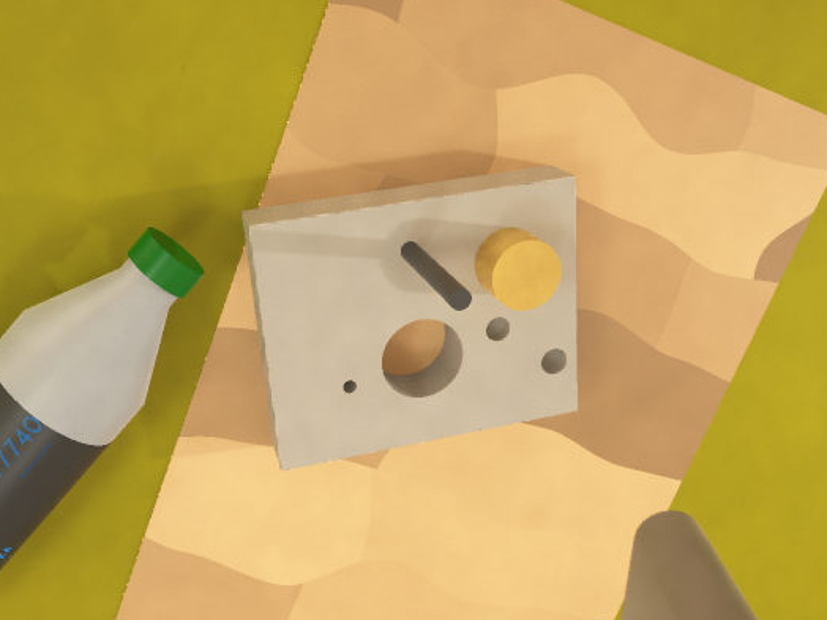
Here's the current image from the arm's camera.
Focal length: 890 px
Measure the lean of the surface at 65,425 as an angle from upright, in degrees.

82 deg

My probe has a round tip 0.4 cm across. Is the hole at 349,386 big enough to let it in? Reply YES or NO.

YES

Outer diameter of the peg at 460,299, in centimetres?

0.9 cm

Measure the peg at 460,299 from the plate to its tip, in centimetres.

6.6 cm

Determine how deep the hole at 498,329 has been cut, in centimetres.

0.7 cm

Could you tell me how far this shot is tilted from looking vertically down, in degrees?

27 deg

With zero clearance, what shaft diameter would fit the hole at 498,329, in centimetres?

1.2 cm

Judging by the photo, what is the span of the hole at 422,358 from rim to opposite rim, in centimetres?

4.0 cm

